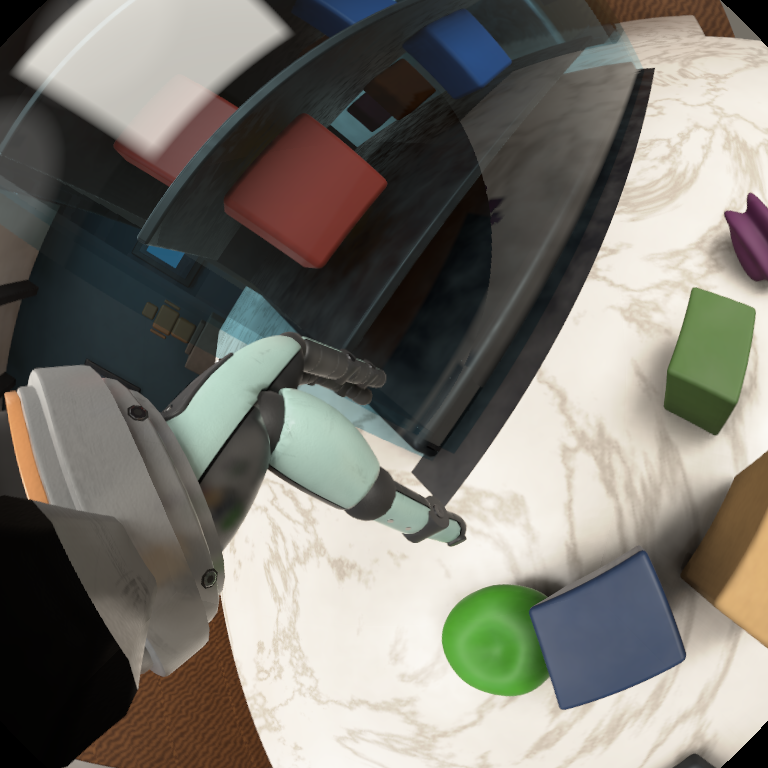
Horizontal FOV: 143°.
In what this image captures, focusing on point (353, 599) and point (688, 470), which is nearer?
point (688, 470)

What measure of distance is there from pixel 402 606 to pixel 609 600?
0.208m

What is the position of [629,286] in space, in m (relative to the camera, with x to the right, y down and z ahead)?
(0.223, -0.088, 0.207)

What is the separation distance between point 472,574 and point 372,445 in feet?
0.645

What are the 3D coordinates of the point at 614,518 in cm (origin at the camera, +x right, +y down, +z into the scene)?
(15.7, 9.1, 15.4)

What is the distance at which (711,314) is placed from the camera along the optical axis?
0.104 m

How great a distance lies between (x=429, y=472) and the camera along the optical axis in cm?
29.0

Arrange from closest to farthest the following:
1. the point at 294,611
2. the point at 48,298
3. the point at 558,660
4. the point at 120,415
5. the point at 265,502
the point at 120,415 < the point at 558,660 < the point at 294,611 < the point at 265,502 < the point at 48,298

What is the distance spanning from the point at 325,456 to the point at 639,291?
288 millimetres

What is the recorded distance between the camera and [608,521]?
0.513ft

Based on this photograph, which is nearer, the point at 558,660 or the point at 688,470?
the point at 558,660

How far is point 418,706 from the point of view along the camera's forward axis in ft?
0.533

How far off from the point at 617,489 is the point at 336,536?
0.993 feet

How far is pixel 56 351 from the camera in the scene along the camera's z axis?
8.366 ft

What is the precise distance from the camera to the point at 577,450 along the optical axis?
197 millimetres

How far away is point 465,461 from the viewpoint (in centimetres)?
26.7

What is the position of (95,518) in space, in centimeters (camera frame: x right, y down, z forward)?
(-2.5, 1.2, 1.7)

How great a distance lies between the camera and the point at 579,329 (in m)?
0.234

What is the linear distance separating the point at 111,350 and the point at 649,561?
490.1 cm

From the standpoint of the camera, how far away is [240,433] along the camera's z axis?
6.2 centimetres

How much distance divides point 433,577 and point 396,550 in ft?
0.170

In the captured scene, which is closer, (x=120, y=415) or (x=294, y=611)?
(x=120, y=415)

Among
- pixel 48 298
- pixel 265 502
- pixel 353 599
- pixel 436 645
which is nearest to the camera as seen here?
pixel 436 645
